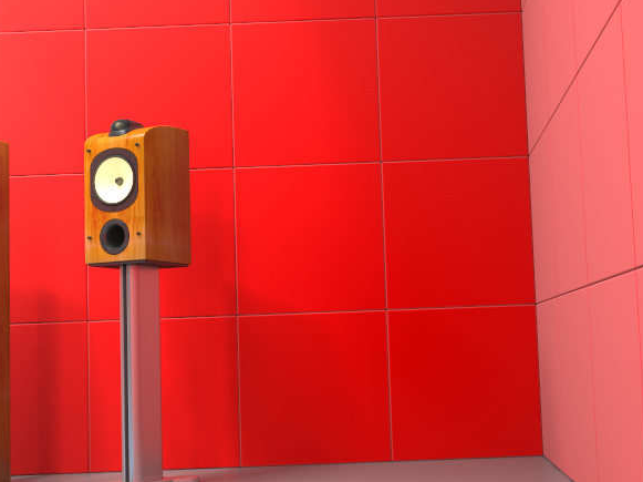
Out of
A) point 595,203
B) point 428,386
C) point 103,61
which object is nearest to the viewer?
point 595,203

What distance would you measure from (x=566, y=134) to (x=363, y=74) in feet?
3.45

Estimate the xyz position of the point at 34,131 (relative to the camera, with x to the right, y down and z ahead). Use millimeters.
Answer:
(-969, -371, 3447)

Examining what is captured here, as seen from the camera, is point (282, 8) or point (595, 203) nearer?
point (595, 203)

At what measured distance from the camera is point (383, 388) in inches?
127

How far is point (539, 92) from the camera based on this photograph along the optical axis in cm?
295

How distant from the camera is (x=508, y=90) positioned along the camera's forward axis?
3305 mm

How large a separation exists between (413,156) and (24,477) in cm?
165

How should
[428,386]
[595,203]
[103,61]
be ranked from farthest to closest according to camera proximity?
[103,61] → [428,386] → [595,203]

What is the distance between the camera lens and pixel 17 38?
3489 millimetres

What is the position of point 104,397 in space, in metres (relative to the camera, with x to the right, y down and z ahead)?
(-0.72, 0.52, 3.33)

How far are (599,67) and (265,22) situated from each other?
1.65 meters

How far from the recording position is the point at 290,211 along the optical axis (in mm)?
3333

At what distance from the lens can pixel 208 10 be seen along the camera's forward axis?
3.43m

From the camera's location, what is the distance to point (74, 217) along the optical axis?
3402 millimetres

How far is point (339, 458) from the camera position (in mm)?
3228

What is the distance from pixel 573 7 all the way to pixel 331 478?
4.89ft

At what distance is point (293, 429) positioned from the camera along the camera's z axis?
3.25m

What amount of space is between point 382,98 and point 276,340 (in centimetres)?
89

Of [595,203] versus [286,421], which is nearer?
[595,203]

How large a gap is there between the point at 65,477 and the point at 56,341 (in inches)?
17.6

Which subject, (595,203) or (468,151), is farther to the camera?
(468,151)

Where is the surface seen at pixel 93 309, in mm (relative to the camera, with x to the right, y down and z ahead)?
(-758, 231, 3361)
